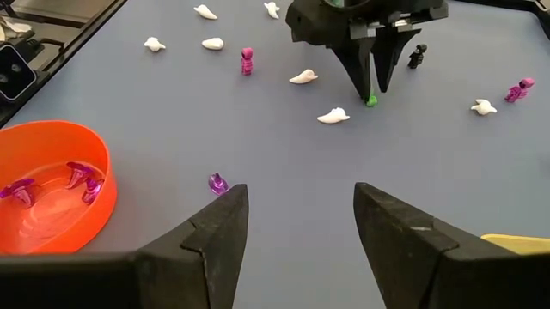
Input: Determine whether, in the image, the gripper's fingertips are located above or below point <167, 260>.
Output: Above.
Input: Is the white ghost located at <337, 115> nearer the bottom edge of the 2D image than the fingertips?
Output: No.
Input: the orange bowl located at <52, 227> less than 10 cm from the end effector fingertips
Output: No.
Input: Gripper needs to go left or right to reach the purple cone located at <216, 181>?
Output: Left.
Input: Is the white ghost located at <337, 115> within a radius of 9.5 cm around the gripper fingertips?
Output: No.
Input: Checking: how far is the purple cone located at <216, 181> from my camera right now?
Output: Approx. 25.9 cm.
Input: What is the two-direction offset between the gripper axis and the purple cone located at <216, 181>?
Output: Left: 6.4 cm and down: 6.0 cm.
